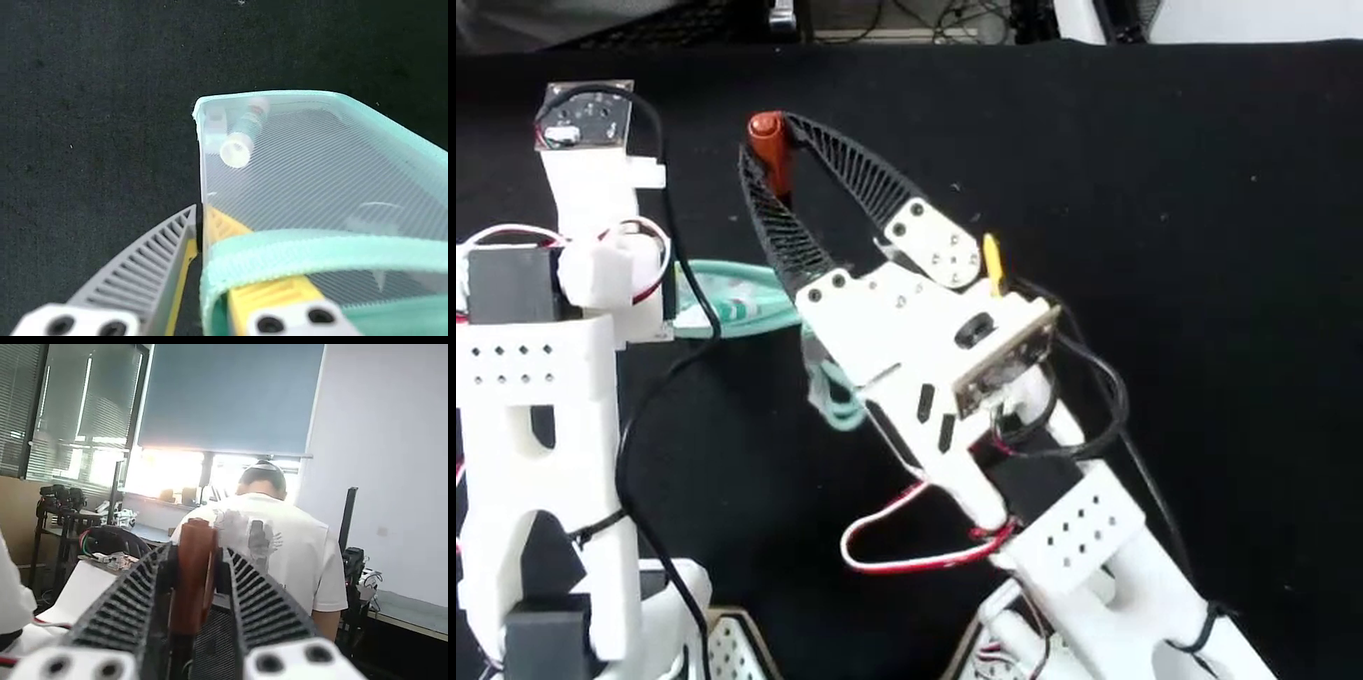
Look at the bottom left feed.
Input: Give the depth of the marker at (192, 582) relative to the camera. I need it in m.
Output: 0.132 m
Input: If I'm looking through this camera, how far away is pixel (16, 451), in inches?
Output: 94.7 in
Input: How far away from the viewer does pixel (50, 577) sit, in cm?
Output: 244.1 cm
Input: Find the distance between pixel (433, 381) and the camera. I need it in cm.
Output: 176.5 cm
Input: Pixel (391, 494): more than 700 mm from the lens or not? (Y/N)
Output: Y
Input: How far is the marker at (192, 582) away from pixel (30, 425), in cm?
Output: 281.5 cm
